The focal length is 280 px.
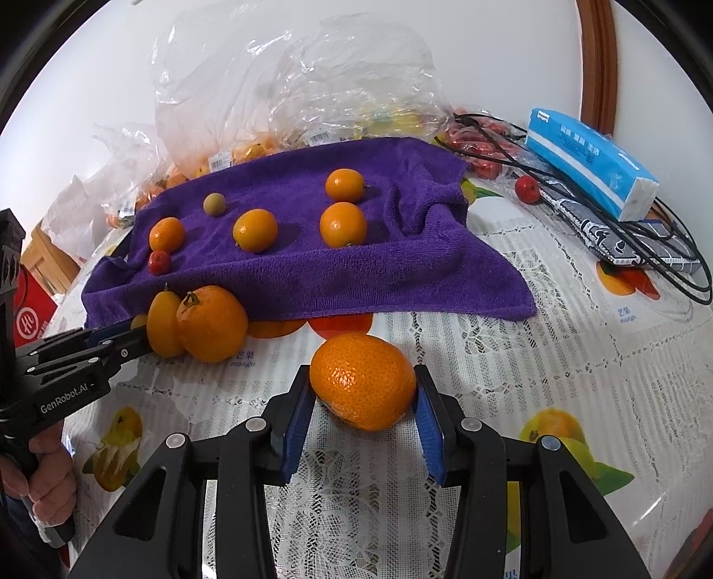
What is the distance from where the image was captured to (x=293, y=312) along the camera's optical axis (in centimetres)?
15.6

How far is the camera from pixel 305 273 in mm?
140

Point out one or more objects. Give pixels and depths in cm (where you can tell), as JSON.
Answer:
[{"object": "blue tissue pack", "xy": [587, 165]}, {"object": "lone red fruit", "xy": [527, 189], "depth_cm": 20.8}, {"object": "tablecloth", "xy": [556, 356], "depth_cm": 11.8}, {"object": "mandarin", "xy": [362, 381], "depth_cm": 9.3}]

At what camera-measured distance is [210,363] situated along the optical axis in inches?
5.75

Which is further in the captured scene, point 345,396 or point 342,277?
point 342,277

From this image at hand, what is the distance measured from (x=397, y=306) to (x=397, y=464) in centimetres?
8.2

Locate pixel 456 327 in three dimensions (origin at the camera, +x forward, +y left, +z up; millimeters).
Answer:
(141, -50, -13)

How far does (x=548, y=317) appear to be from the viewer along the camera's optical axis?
13.4cm

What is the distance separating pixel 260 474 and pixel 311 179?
0.289m

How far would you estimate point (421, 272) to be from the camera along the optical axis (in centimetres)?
13.5

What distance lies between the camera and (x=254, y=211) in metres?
0.188

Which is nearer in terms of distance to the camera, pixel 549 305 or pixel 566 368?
pixel 566 368

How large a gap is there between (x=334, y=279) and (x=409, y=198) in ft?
0.331

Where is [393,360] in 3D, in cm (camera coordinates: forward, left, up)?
(10.0, -1.1, -2.1)

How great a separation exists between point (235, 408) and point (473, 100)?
20.85 inches

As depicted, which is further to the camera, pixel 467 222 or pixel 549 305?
pixel 467 222

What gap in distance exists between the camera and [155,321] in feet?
0.438

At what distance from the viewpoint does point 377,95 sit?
23.0 centimetres
